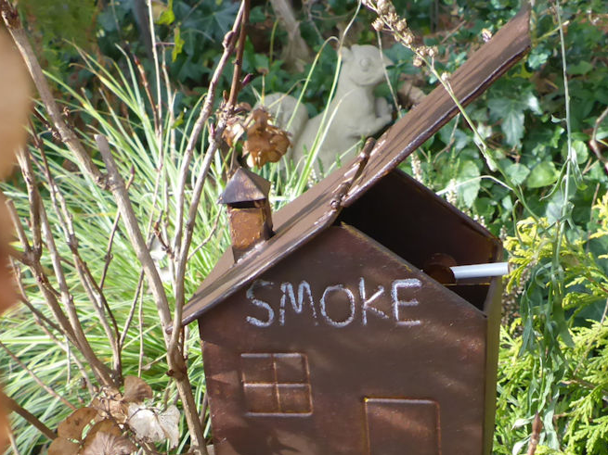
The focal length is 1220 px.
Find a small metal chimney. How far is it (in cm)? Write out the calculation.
Pixel: (247, 210)
Edge pixels: (243, 168), (249, 251)
Span in the image = √((249 − 243)² + (251 − 168)²) = 83 px
Real span ≈ 4.6 cm
Depth = focal length × real span / span in the image = 1220 × 4.6 / 83 = 67.6 cm
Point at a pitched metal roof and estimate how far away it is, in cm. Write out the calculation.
Pixel: (375, 168)
Edge pixels: (183, 321), (528, 23)
Span in the image = √((528 − 183)² + (321 − 23)²) = 456 px
Real span ≈ 24.1 cm
Depth = focal length × real span / span in the image = 1220 × 24.1 / 456 = 64.5 cm
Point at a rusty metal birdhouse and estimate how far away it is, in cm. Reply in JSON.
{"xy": [358, 327], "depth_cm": 65.4}
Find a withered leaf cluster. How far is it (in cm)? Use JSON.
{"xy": [118, 445], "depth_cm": 65.0}
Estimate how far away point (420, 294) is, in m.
0.64
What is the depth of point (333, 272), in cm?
64.4
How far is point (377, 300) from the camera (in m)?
0.65
